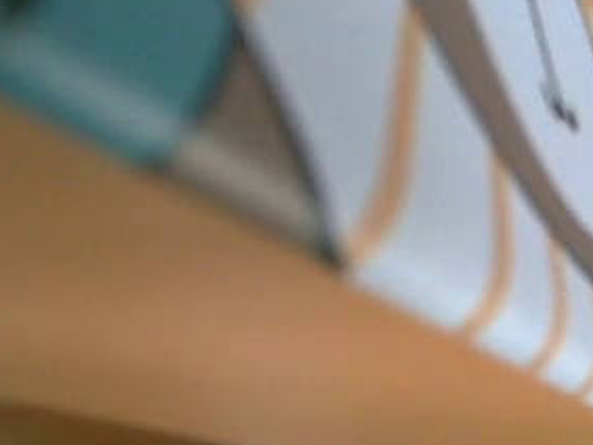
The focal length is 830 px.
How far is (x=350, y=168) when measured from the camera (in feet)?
0.12

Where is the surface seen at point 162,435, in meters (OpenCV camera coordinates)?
(-0.009, 0.015, 0.056)

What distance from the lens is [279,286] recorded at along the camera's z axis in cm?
3.6

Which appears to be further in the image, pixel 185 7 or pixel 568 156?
pixel 568 156

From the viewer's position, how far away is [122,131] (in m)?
0.03

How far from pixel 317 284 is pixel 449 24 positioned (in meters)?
0.02

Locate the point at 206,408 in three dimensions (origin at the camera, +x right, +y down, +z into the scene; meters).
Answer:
(-0.006, 0.012, 0.051)

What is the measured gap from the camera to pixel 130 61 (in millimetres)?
29

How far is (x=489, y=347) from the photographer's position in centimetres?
4.2

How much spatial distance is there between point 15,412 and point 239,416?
0.047 feet

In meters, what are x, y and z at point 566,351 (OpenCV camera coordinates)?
(0.015, 0.007, 0.046)

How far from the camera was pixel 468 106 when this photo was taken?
45mm

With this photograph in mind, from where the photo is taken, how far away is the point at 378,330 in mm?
40

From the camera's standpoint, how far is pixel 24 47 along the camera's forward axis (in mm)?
27

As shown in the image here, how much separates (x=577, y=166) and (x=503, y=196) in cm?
1.3

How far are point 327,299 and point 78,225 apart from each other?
1.1 cm

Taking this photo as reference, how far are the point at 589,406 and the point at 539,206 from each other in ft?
0.04

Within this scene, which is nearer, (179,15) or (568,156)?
(179,15)

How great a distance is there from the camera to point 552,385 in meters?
0.05
